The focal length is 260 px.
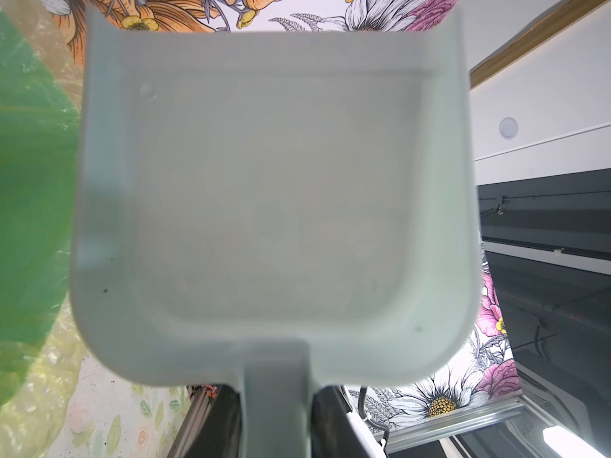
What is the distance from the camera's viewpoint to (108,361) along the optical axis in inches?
2.98

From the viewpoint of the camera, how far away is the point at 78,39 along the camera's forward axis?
0.34m

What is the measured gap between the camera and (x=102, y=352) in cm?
7.6

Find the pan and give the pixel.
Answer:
(276, 199)

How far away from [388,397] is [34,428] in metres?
0.93

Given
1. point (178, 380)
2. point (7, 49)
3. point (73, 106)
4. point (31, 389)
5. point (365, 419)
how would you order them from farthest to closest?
point (365, 419), point (73, 106), point (7, 49), point (31, 389), point (178, 380)

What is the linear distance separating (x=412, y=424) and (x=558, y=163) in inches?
61.90

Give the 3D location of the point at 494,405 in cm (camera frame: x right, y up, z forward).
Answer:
(55.7, -49.0, 85.5)

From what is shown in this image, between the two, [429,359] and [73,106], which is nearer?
[429,359]

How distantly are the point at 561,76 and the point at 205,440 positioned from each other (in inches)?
76.36

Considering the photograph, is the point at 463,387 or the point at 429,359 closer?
the point at 429,359

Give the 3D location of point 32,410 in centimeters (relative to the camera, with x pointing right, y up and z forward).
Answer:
(-11.7, -7.3, 10.0)

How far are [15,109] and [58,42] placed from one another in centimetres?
5.2

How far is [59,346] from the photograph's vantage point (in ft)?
0.38

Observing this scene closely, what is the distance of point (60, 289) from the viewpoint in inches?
4.98

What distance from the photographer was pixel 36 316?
11.3 cm

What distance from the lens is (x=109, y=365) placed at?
76 mm

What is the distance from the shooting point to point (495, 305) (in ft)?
2.72
